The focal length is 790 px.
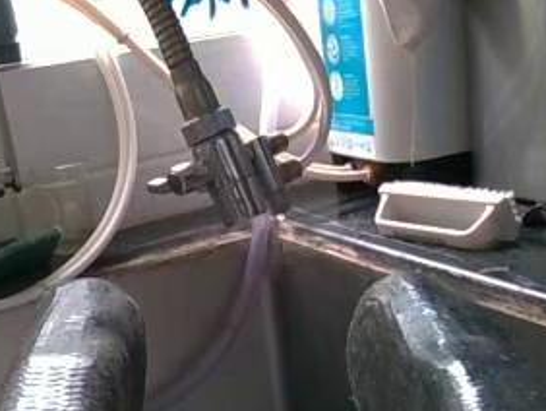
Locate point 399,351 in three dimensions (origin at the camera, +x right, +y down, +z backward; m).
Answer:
(0.014, 0.016, -0.085)

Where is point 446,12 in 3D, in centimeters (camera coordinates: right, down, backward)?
(9.9, -11.0, -47.0)

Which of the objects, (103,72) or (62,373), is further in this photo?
(103,72)

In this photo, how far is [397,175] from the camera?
522 mm

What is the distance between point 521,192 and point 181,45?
210mm

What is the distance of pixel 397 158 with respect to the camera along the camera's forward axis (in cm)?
50.7

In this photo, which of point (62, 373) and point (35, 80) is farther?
point (35, 80)

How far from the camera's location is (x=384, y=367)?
0.090 meters

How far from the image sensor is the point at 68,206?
1.666 ft

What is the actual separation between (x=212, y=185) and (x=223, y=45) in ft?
0.742

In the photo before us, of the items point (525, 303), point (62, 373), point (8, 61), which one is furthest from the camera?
point (8, 61)

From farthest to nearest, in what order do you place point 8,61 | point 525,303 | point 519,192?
1. point 8,61
2. point 519,192
3. point 525,303

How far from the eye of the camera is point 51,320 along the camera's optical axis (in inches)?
3.15

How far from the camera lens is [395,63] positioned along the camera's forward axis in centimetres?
48.4

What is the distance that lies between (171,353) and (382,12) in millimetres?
256

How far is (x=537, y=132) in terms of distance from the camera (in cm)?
43.3

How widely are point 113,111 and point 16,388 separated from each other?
486 millimetres

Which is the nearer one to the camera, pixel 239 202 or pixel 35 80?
pixel 239 202

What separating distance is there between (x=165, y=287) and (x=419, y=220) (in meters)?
0.175

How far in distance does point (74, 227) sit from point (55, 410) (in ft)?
1.506

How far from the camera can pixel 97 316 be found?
8.1 centimetres

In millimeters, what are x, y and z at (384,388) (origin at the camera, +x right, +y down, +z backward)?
(13, 21, -90)

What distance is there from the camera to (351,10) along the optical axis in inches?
19.92
